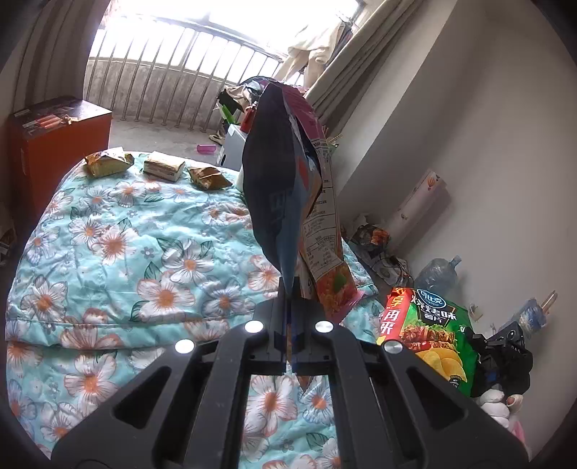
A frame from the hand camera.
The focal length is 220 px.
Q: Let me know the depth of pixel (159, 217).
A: 29.3 centimeters
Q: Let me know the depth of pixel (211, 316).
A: 23.7 centimeters
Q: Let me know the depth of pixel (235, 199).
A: 44.1 centimeters
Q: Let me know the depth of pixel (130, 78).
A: 133.0 centimeters
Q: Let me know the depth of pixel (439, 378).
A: 4.7 centimeters
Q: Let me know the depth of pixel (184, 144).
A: 169.2 centimeters
